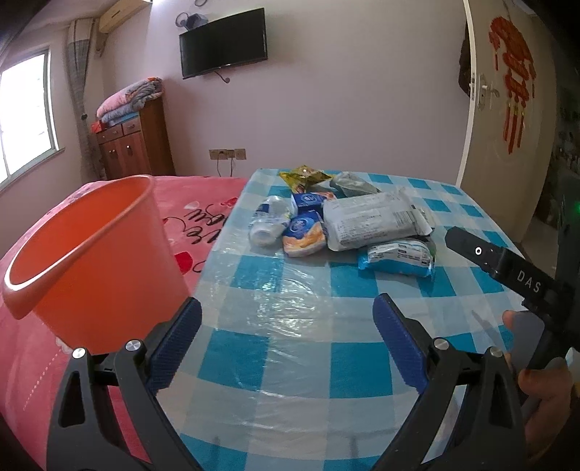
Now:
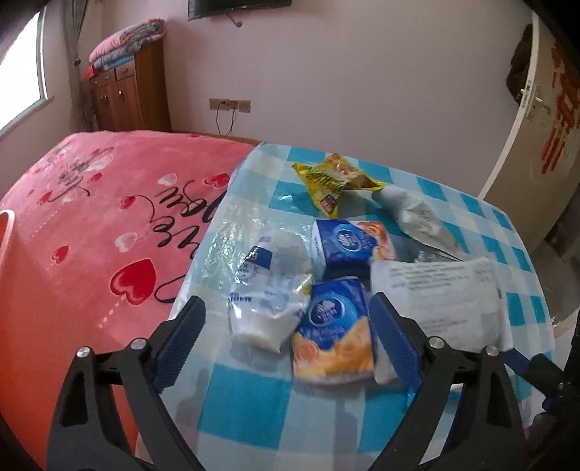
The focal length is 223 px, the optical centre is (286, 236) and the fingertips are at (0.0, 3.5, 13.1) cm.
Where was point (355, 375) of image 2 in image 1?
[316, 243]
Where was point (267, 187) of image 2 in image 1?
[265, 189]
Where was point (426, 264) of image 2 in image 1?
[352, 197]
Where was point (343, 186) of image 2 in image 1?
[307, 178]
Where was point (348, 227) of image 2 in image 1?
[310, 194]
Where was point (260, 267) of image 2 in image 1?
[263, 212]
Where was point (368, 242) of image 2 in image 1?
[321, 198]
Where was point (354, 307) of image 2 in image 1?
[313, 219]
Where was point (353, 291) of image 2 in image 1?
[312, 214]
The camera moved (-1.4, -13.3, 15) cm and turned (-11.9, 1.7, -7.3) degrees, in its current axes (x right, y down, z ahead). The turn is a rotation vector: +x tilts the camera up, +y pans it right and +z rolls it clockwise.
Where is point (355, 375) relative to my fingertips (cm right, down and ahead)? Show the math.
In image 1: (316, 243)
Lens distortion: too large to triangulate
Depth: about 12.3 cm
Right of the camera: about 4.6 cm
Down from the camera: about 9.3 cm
Offset = (right, down, depth) - fingertips = (4.6, 9.3, 12.3) - (0.0, 3.5, 13.1) = (4.6, 5.8, -0.8) cm
Would the fingertips close on that exact spot? no
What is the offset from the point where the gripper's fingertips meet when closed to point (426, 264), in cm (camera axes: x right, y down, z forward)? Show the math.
In image 1: (352, 197)
Lens distortion: too large to triangulate
Depth: about 15.6 cm
Right of the camera: about 11.5 cm
Down from the camera: about 2.3 cm
Offset = (right, down, depth) - fingertips = (11.5, 2.3, 15.6) - (0.0, 3.5, 13.1) = (11.5, -1.2, 2.5) cm
Would the fingertips close on that exact spot? no
